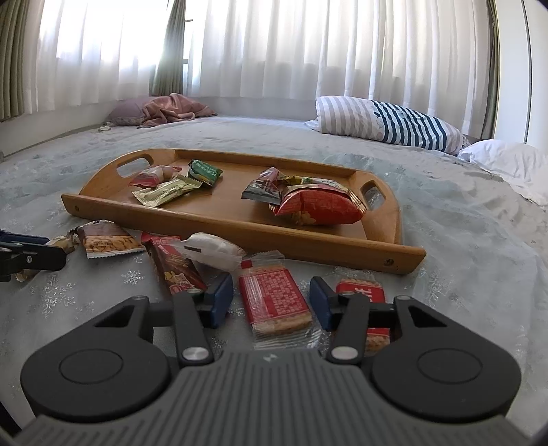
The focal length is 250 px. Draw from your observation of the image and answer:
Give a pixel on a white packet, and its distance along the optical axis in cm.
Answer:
(212,250), 15.7 cm

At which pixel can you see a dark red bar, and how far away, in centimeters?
[175,268], 15.5 centimeters

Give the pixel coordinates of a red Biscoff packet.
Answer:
[363, 292]

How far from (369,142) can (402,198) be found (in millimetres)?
803

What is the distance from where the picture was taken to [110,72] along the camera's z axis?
41.10 inches

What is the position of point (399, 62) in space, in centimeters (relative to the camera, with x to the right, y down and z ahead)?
(84.4, -103.4, 129.8)

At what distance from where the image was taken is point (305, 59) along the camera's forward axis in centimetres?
143.9

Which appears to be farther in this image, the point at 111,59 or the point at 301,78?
the point at 301,78

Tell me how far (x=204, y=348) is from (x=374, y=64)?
176.8 cm

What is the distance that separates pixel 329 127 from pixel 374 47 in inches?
31.94

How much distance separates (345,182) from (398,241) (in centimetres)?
20.5

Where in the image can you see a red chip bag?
(319, 206)

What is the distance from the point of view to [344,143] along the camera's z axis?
888 millimetres

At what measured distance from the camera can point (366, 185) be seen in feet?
1.102

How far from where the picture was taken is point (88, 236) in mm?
167

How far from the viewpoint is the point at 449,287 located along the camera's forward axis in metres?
0.167

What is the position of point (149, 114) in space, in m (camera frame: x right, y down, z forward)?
(-0.595, -0.508, 1.065)

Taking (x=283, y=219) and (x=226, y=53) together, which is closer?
(x=283, y=219)

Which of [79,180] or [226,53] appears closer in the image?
[79,180]

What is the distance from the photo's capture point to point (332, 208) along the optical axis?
0.227 m

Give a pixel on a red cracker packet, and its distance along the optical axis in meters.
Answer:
[274,305], 0.144 meters

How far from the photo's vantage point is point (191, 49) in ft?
4.918
